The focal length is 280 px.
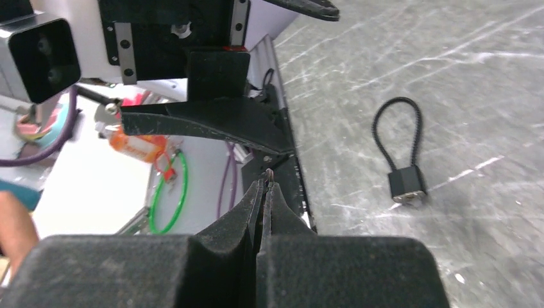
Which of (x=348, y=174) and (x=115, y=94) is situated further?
(x=115, y=94)

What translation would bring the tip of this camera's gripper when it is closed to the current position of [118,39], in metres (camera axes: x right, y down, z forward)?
(-0.095, -0.091, 0.026)

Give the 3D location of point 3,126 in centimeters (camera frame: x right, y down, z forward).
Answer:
(-191.2, -18.6, 192.7)

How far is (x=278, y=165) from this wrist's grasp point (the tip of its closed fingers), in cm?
32.6

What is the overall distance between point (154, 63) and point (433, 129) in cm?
29.0

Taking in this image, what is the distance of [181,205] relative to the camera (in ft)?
2.167

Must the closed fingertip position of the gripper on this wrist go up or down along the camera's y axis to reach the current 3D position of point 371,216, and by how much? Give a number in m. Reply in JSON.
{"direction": "down", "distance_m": 0.056}

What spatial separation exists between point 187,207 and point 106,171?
1842 mm

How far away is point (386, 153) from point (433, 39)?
0.539ft

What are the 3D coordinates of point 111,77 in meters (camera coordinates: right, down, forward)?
(-0.116, -0.052, 0.194)

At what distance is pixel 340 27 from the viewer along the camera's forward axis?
51.0cm

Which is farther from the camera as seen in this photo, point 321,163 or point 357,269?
point 321,163

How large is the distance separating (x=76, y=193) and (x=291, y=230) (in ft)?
8.136

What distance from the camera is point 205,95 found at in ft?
0.734

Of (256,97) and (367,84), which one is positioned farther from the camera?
(256,97)

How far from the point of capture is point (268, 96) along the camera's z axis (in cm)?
57.3

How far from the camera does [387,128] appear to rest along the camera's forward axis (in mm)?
356

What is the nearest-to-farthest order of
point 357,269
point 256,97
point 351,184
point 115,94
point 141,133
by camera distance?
point 357,269
point 141,133
point 351,184
point 256,97
point 115,94

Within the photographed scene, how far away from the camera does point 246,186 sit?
20.12 inches

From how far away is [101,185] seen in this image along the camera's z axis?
210.4 cm

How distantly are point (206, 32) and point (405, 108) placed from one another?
0.850ft

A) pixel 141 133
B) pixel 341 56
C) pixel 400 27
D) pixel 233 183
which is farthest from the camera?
pixel 233 183

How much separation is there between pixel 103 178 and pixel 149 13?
91.67 inches

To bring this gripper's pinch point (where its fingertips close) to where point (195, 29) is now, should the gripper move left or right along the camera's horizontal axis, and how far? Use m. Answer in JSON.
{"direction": "left", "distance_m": 0.053}

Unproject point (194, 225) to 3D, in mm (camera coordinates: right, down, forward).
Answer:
(-177, 155, 591)

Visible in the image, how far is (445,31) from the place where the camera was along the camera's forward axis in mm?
350

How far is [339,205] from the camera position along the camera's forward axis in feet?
1.186
